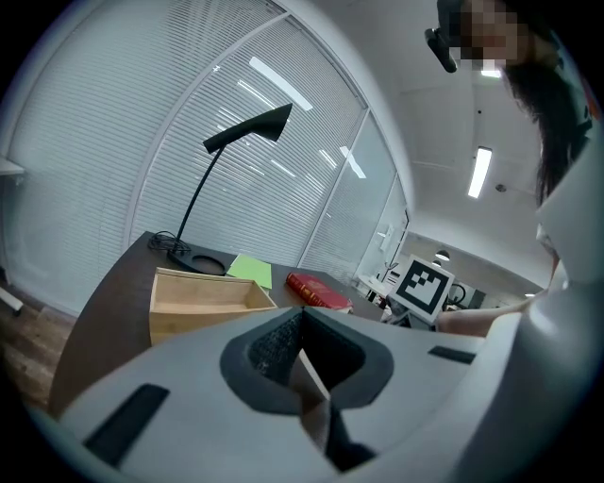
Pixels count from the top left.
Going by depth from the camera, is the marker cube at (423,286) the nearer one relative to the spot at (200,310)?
Yes.
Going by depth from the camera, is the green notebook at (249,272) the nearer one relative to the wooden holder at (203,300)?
No.
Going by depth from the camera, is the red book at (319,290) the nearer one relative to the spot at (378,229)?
Yes.
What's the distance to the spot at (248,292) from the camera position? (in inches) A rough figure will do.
14 in.
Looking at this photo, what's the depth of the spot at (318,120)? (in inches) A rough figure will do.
32 in.
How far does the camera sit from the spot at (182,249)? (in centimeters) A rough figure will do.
40 cm.
